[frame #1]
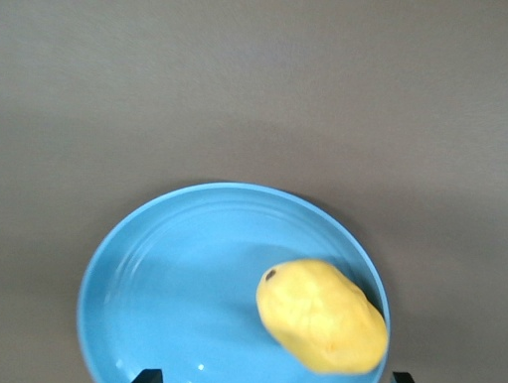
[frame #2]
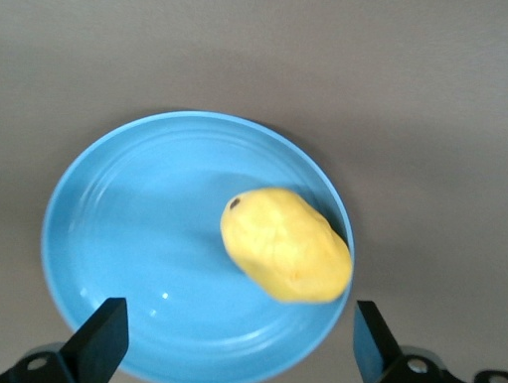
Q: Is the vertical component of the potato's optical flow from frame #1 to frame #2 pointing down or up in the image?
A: up
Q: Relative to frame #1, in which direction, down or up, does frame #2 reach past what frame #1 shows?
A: down
